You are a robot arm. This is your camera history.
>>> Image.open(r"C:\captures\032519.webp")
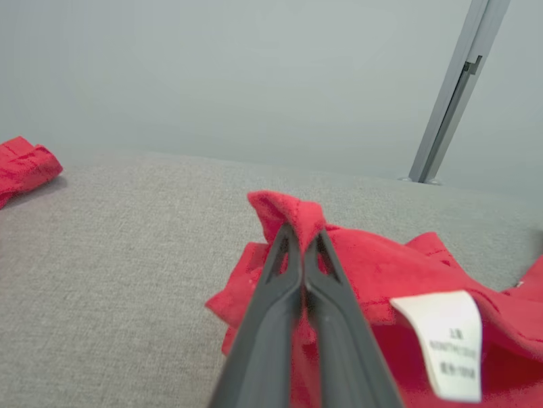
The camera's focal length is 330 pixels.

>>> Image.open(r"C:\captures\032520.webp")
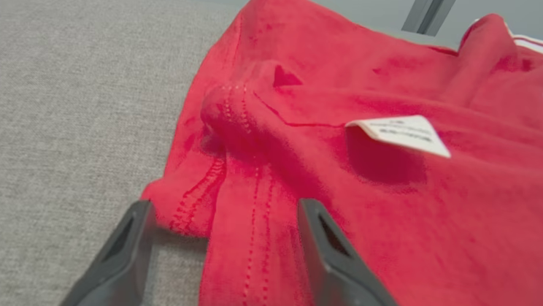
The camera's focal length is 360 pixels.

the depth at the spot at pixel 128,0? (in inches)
10.4
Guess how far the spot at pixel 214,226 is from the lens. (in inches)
4.1
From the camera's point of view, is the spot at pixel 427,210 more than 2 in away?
Yes
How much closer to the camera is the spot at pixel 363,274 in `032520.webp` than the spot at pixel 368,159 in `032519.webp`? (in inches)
24.0
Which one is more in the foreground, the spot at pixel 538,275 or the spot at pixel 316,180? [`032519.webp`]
spot at pixel 538,275
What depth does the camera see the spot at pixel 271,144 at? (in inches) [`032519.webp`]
26.6
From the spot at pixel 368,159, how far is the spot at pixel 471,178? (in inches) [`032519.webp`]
10.0
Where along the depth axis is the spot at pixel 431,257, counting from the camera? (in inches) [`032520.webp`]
4.6
